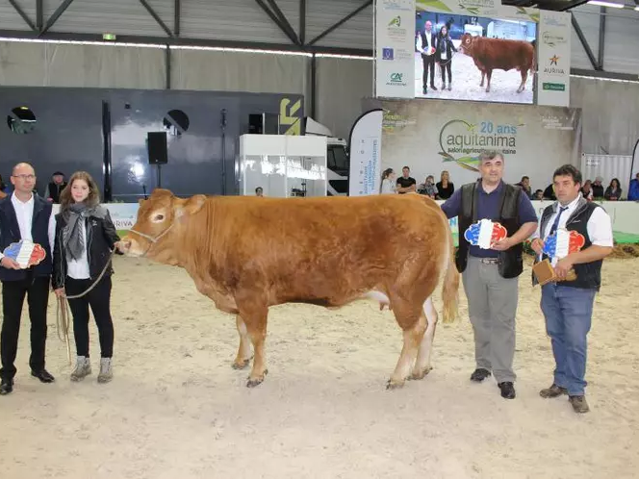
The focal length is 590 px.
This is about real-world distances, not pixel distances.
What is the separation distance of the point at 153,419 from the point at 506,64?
1462 centimetres

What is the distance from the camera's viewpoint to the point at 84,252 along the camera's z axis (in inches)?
158

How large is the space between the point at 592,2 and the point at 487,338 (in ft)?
50.4

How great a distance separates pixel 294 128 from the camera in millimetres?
11879

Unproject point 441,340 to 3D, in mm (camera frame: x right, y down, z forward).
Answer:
(1119, 934, 5417)

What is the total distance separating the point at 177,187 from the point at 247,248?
7595 mm

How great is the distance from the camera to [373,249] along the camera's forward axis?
159 inches

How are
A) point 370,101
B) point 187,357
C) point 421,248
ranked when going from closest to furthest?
point 421,248 < point 187,357 < point 370,101

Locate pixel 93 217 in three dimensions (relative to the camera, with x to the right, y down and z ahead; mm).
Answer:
(-1567, -150, 4068)

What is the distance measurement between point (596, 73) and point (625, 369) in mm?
17949

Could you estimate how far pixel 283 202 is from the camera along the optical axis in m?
4.24

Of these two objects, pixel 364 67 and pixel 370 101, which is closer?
pixel 370 101

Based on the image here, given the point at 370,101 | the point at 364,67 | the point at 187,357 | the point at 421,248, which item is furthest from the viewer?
the point at 364,67

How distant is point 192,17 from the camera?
16.4 m

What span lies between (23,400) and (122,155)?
7815mm

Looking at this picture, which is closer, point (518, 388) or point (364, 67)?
point (518, 388)

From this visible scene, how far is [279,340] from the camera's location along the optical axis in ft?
17.8

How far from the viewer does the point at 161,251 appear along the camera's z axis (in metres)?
4.19

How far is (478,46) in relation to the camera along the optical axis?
598 inches

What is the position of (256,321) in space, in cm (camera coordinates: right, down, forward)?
(-44, 58, 411)

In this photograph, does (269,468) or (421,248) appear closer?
(269,468)

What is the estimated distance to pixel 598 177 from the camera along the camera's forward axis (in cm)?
1871

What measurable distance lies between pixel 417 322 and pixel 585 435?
1.24m
